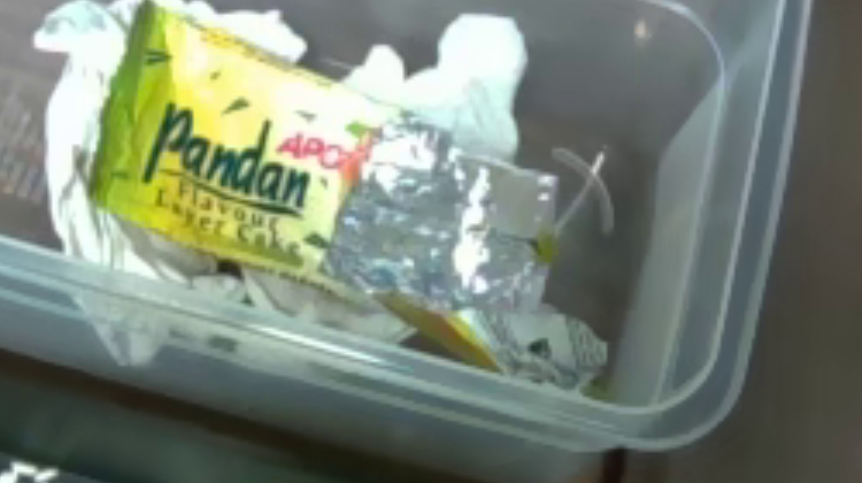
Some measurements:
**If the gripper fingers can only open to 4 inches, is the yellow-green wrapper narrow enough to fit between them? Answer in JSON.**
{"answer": true}

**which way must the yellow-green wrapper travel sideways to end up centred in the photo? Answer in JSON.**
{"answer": "right"}

